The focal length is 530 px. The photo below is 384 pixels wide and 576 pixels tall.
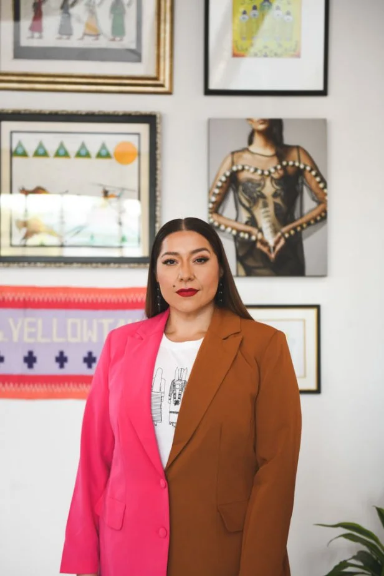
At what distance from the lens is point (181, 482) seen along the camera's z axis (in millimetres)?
1188

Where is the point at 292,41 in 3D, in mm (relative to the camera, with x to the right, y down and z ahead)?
(367, -899, 1916)

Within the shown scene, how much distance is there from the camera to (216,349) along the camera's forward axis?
1.25m

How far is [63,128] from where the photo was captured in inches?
74.6

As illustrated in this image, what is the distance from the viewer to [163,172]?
6.28 feet

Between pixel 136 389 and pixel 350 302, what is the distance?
1003 millimetres

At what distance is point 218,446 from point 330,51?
1.51 metres

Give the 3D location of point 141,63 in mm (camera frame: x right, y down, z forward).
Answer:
(-183, -808, 1896)

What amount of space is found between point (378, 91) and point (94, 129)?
3.46ft

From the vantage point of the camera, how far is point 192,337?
1.32 m

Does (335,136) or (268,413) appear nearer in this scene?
(268,413)

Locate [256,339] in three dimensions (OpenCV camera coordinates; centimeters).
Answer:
(16, 12, 127)

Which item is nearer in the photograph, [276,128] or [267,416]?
[267,416]

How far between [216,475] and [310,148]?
4.07ft

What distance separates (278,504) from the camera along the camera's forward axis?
3.86ft

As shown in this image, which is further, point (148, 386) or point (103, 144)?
point (103, 144)

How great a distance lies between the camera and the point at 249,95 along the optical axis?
6.27 ft

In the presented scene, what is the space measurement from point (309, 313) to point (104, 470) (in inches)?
37.0

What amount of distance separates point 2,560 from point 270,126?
1.82 metres

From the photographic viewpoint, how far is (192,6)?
1.91 m

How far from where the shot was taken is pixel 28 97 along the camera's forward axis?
190 centimetres
